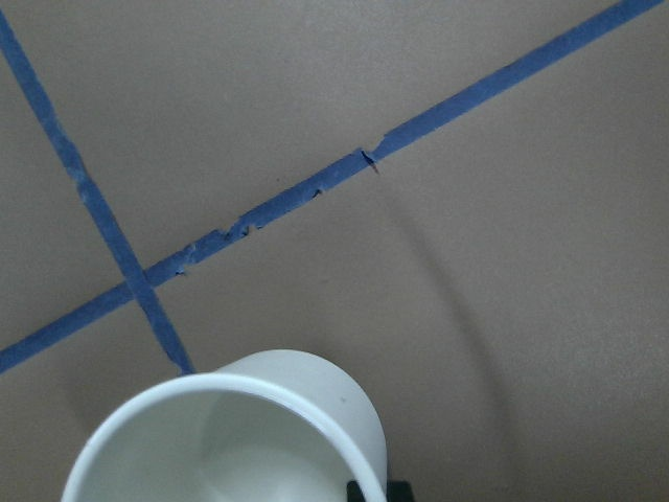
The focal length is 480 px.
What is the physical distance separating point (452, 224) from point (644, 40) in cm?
12.0

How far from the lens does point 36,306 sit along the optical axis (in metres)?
0.237

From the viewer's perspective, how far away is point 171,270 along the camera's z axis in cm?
23.2

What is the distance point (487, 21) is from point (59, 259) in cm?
23.4

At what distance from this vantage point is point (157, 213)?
0.765 ft

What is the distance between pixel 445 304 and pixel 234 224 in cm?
10.6

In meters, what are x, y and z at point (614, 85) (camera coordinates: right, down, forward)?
(0.127, -0.075, 0.219)

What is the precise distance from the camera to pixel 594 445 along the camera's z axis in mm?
219

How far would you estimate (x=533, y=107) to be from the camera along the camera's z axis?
22.2 centimetres

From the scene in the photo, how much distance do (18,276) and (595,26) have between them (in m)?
0.298

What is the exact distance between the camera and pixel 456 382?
22.3 cm

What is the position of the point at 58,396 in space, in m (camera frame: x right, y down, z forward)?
(-0.136, 0.072, 0.235)

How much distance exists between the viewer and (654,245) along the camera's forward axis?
0.218 meters

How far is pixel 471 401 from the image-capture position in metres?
0.223

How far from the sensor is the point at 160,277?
9.16 inches

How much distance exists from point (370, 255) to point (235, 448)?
0.106 metres

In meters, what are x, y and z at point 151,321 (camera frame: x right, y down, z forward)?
(-0.089, 0.035, 0.233)

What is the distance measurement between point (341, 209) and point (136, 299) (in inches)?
4.25
